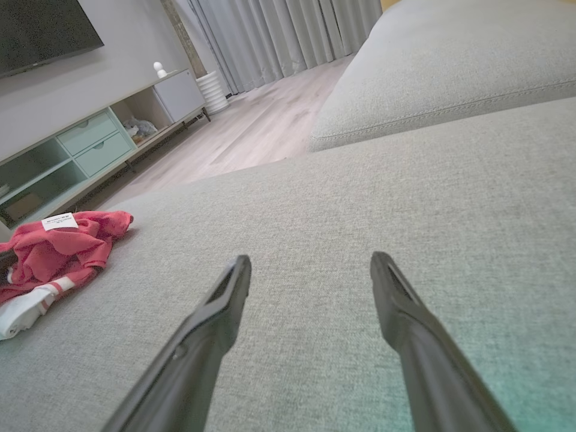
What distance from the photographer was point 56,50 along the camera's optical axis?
2.111 metres

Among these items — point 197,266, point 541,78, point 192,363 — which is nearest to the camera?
point 192,363

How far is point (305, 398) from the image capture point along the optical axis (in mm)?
112

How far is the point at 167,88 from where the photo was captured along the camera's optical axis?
2.592 meters

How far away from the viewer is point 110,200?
80.76 inches

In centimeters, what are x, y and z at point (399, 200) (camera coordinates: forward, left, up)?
(18.8, -7.2, 1.0)

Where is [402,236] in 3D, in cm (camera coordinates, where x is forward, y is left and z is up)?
(16.0, -6.3, -1.1)

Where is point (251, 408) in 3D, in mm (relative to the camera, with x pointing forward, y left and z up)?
(118, 16, -81)

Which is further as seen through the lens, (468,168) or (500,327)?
(468,168)

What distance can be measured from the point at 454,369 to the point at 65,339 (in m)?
0.263

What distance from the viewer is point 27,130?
1.979 meters

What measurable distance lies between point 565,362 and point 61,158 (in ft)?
7.874

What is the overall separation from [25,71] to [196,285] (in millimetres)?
2538

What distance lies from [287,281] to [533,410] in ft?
0.391

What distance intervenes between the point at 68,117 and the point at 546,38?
2.669 metres

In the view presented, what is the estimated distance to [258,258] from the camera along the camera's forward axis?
0.647 feet

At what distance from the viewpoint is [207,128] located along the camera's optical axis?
9.171ft

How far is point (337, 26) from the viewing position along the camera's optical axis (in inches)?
124.85

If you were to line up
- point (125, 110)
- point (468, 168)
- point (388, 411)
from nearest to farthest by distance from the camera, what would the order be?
point (388, 411)
point (468, 168)
point (125, 110)

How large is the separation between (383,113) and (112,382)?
1.536 feet

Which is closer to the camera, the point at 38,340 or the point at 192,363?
the point at 192,363

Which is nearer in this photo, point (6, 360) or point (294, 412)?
point (294, 412)

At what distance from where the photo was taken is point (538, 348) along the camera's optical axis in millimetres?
92
